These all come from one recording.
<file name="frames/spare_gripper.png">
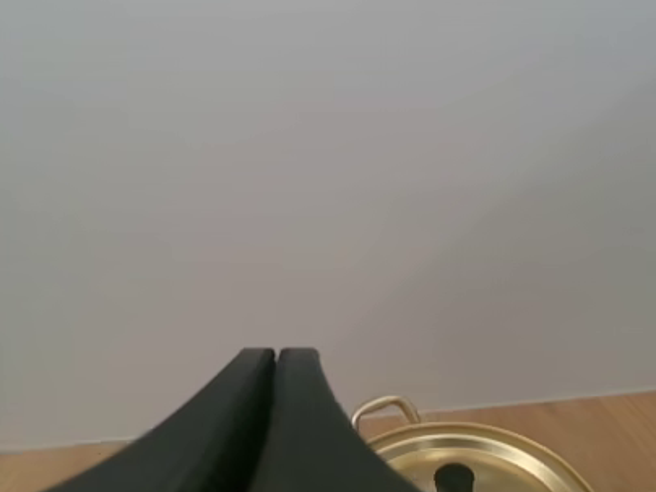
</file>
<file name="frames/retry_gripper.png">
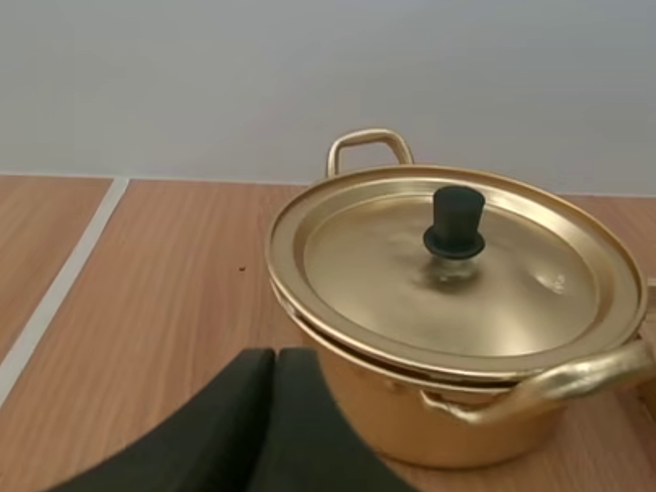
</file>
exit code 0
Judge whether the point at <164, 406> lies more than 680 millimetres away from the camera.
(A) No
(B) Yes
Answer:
(A) No
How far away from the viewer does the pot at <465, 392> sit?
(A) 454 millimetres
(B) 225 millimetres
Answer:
(B) 225 millimetres
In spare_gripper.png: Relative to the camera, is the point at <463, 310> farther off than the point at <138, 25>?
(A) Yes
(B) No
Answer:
(A) Yes
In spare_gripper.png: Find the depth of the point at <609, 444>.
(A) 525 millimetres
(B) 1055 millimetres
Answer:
(A) 525 millimetres
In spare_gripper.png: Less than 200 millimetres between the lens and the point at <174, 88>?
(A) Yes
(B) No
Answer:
(B) No
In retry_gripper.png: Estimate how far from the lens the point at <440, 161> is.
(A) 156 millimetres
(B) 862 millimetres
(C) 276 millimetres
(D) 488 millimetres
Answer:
(D) 488 millimetres
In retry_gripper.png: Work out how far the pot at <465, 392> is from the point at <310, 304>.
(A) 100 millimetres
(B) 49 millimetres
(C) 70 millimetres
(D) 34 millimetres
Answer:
(C) 70 millimetres
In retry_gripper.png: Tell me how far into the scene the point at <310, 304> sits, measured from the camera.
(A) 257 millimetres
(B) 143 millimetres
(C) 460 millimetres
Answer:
(A) 257 millimetres
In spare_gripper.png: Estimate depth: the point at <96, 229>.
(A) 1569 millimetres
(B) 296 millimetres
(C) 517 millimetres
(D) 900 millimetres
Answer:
(C) 517 millimetres
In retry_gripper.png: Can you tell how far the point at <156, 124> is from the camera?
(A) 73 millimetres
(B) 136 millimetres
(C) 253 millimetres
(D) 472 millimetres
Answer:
(D) 472 millimetres
